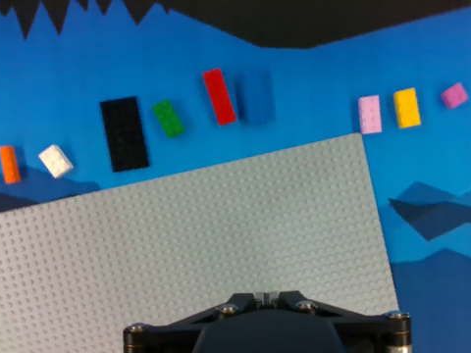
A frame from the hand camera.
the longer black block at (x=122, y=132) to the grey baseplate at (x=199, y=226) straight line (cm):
11.0
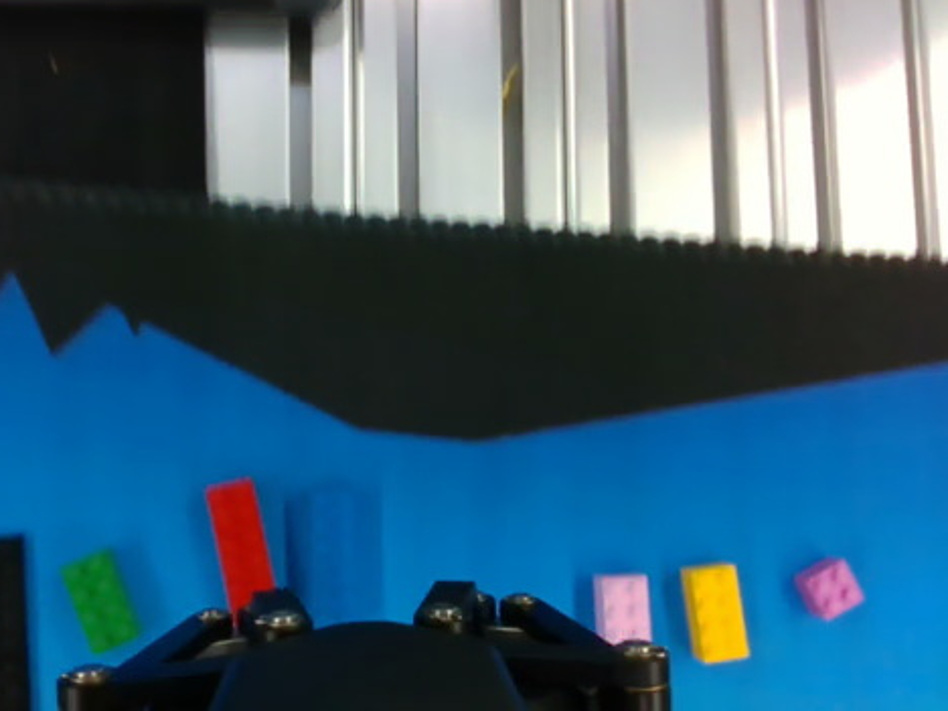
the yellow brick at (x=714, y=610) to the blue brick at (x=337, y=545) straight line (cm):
13.5
